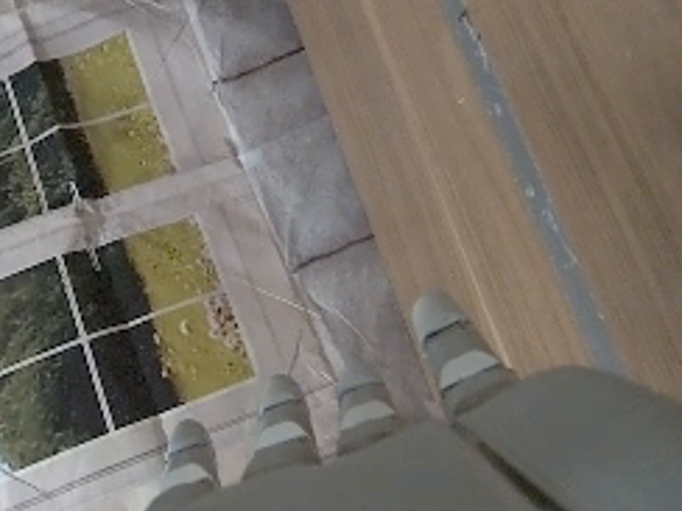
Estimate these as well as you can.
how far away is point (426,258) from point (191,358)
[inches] About 7.6 inches
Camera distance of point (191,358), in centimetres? About 49.4 centimetres
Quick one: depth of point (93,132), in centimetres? About 55.6 centimetres
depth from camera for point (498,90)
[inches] About 12.4 inches
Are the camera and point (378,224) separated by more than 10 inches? Yes
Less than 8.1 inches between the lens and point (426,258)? No
